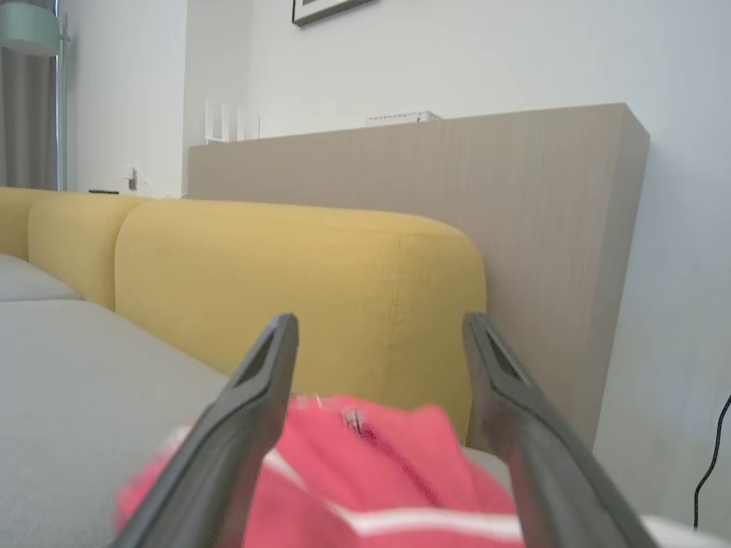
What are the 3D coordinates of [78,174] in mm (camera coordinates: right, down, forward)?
(-1725, -598, 2580)

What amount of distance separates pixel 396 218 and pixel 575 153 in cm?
33.6

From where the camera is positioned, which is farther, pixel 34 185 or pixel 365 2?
pixel 34 185

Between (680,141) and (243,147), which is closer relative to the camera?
(680,141)

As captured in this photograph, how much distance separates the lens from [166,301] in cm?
109.6

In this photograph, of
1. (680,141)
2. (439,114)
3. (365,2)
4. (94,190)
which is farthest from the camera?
(94,190)

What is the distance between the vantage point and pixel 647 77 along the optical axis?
2.901ft

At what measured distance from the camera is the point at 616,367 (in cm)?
92.4

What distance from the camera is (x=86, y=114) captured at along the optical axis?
8.015 feet

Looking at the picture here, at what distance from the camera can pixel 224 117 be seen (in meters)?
1.704

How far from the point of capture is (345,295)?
66.8cm

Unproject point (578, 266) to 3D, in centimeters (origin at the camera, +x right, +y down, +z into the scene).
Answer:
(37.8, -1.4, 73.5)

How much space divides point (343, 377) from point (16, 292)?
1239mm

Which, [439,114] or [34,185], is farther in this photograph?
[34,185]

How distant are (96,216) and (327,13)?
1063 mm

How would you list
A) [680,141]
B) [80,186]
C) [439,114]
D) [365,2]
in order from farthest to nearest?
[80,186], [365,2], [439,114], [680,141]

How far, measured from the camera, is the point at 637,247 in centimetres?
89.7

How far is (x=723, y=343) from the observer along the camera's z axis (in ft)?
2.602

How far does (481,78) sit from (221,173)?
0.918 metres

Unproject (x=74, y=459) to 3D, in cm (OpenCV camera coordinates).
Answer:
(-33.5, 21.4, 47.6)

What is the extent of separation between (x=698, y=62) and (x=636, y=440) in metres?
0.805

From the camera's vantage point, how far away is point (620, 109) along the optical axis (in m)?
0.683

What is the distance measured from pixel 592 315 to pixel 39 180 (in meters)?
3.420
